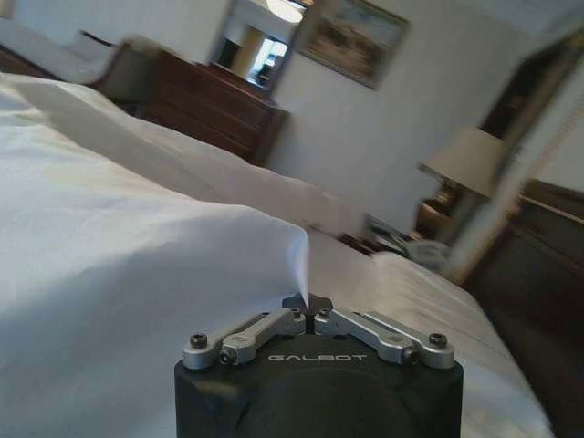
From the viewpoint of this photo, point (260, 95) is 3.33m away.
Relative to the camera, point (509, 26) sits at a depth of 2.82m.
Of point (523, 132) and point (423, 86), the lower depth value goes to point (523, 132).
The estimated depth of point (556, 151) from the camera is 1.57m.
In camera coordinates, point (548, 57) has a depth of 2.37m.
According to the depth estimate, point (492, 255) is 1.53m from the camera.
